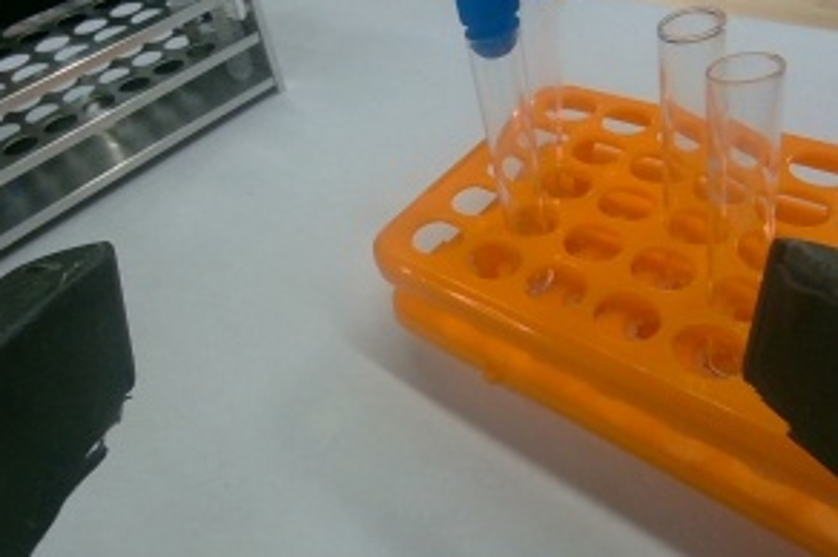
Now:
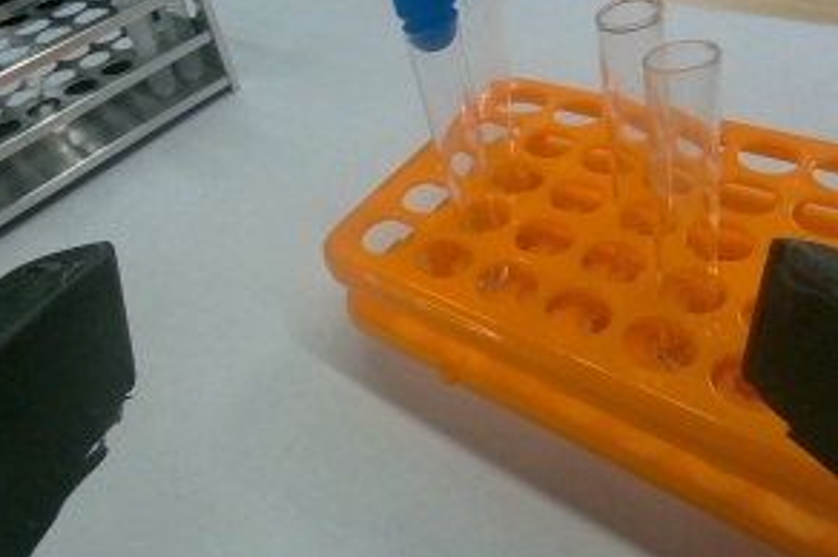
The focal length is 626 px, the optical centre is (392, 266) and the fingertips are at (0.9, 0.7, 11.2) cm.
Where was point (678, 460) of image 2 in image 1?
[723, 465]
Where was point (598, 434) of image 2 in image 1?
[642, 438]
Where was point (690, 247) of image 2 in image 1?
[741, 257]
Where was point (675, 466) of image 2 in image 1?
[720, 471]
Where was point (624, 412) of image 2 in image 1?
[670, 416]
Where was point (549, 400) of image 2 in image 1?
[593, 402]
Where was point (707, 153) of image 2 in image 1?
[763, 164]
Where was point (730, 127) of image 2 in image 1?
[785, 139]
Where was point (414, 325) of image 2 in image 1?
[460, 325]
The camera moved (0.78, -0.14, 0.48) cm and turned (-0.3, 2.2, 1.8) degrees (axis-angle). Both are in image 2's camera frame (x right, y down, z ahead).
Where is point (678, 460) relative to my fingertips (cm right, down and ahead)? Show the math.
Same point in image 1: (723, 465)
Lens distortion: small
Corrected for the turn = (723, 465) rotated by (0.3, -2.2, -1.8) degrees = (698, 448)
Shift in x = 698 - 678 = 20 px
Pixels from centre = 698 - 392 = 306 px
Depth = (focal length * move right - pixels from centre * move ahead) / shift = (626 * 0.78 - 306 * 0.48) / 20 = (488.28 - 146.88) / 20 = 341.4 / 20 = 17.1 cm
Right of the camera = (x - centre x) * depth / focal length = (678 - 392) * 17.1 / 626 = 7.8 cm
Down from the camera = (y - centre y) * depth / focal length = (460 - 266) * 17.1 / 626 = 5.3 cm
From the fingertips = (right, down, depth) - fingertips = (7.8, 5.3, 17.1) - (0.9, 0.7, 11.2) = (6.9, 4.6, 5.9) cm
If I closed now, would that point be between the fingertips? no
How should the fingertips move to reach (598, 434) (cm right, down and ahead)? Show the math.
Same point in image 1: (642, 438)
Lens distortion: small
Corrected for the turn = (642, 438) rotated by (0.3, -2.2, -1.8) degrees = (619, 425)
Shift in x = 619 - 598 = 21 px
Pixels from centre = 619 - 392 = 227 px
Depth = (focal length * move right - pixels from centre * move ahead) / shift = (626 * 0.78 - 227 * 0.48) / 21 = (488.28 - 108.96) / 21 = 379.32 / 21 = 18.1 cm
Right of the camera = (x - centre x) * depth / focal length = (598 - 392) * 18.1 / 626 = 6.0 cm
Down from the camera = (y - centre y) * depth / focal length = (434 - 266) * 18.1 / 626 = 4.9 cm
From the fingertips = (right, down, depth) - fingertips = (6.0, 4.9, 18.1) - (0.9, 0.7, 11.2) = (5.1, 4.2, 6.9) cm
If I closed now, would that point be between the fingertips? no
